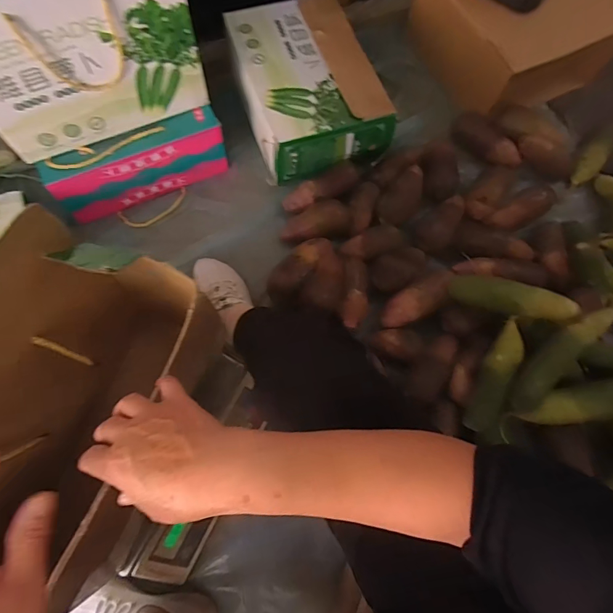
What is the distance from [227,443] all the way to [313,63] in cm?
82.8

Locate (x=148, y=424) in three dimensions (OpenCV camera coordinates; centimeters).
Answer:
(-11.5, 8.6, 29.1)

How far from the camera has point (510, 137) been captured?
904 millimetres

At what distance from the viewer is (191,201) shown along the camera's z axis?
850mm

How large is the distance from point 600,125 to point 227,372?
108.4 cm

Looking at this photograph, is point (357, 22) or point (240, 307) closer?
point (240, 307)

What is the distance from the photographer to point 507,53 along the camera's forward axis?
0.848m

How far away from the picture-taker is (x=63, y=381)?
492 mm

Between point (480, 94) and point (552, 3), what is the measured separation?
0.700ft

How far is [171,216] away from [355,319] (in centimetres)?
44.0

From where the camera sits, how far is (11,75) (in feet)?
1.864

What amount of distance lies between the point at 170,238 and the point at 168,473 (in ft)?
2.177

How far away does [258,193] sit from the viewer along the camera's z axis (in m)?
0.867

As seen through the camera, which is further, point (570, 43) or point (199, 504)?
point (570, 43)

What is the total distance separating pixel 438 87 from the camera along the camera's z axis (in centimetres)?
99.3

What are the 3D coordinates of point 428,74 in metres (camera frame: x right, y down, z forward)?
(0.309, -0.588, 1.004)

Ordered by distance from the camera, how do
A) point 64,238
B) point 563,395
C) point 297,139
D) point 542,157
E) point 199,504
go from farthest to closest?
point 542,157 > point 297,139 > point 563,395 > point 64,238 > point 199,504

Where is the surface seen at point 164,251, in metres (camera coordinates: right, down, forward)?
(-0.306, -0.119, 0.855)

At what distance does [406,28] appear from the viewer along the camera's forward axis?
1025 mm

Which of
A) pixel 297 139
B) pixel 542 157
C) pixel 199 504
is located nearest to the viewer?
pixel 199 504

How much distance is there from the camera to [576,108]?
101.3 cm

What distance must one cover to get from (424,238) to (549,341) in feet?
1.005

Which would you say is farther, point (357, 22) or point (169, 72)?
point (357, 22)
